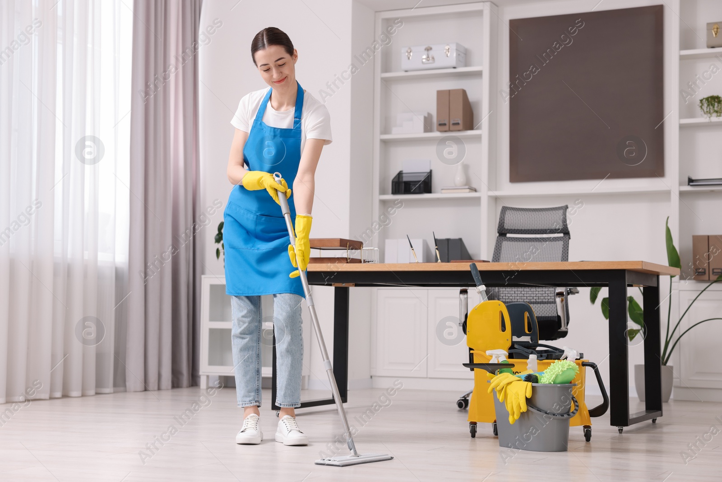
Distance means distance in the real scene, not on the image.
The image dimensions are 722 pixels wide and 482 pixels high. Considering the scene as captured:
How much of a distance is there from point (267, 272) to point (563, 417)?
1.04 m

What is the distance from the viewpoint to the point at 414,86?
5332 mm

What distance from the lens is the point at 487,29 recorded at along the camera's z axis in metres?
5.00

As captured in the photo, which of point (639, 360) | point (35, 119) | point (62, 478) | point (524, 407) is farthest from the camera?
point (639, 360)

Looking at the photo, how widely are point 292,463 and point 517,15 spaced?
389cm

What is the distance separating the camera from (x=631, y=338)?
4199 mm

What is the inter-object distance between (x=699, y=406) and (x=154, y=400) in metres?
2.83

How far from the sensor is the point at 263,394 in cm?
443

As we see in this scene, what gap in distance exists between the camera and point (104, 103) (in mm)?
4332

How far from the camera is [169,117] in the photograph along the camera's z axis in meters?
4.76

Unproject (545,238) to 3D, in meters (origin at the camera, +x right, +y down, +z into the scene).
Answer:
(0.91, -0.01, 3.76)

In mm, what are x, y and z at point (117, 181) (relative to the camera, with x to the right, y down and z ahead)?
(-1393, -338, 4371)

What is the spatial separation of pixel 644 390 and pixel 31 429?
2674mm

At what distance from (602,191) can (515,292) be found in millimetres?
1340

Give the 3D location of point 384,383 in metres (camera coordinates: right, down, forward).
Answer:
(0.15, 0.94, 5.04)

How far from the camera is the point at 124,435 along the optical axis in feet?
8.64

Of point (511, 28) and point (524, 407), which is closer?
point (524, 407)

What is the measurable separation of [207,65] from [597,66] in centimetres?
259

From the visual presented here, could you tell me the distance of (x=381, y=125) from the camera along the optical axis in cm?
529

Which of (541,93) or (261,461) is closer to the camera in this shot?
(261,461)

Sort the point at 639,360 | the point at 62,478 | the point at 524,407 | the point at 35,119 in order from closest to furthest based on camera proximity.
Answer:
the point at 62,478 < the point at 524,407 < the point at 35,119 < the point at 639,360

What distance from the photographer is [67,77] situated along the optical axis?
4.02 metres

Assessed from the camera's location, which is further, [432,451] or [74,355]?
[74,355]
